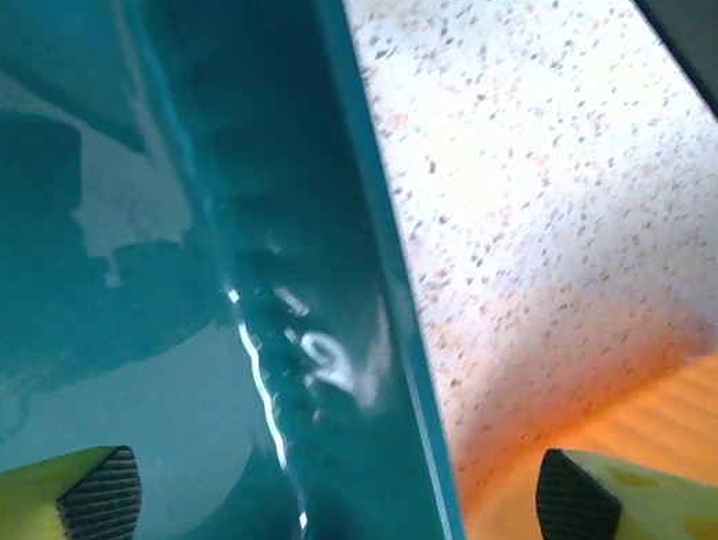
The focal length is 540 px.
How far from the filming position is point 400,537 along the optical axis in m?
0.135

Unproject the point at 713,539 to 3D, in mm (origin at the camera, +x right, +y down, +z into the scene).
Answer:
(46, 35, 71)

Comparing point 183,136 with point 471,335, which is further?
point 471,335

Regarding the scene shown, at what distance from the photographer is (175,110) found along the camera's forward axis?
130 millimetres

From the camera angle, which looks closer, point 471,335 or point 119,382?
point 119,382

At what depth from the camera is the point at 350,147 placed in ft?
0.299

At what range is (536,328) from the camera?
0.735 feet

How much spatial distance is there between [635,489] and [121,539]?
7.8 cm

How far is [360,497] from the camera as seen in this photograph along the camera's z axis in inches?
5.81

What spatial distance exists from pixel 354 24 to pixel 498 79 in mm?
59

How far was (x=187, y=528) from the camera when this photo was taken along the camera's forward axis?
152 millimetres

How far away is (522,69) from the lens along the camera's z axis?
0.195 metres

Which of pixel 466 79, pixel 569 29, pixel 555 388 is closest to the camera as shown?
pixel 466 79

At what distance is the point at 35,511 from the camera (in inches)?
2.53

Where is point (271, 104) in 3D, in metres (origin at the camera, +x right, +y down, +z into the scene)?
(-0.017, -0.032, 0.105)

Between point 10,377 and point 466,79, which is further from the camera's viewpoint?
point 466,79

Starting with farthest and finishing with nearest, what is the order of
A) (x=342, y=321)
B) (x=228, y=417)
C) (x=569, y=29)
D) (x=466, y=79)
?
(x=569, y=29) → (x=466, y=79) → (x=228, y=417) → (x=342, y=321)

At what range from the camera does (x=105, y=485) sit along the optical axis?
7.9cm

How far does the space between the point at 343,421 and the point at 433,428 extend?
0.034 metres

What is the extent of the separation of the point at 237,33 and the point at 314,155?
0.096 feet

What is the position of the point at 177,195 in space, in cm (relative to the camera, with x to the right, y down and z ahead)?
(-4.6, -1.9, 13.6)

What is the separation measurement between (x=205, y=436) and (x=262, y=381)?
0.022 m

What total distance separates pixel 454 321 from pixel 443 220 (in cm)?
3.8
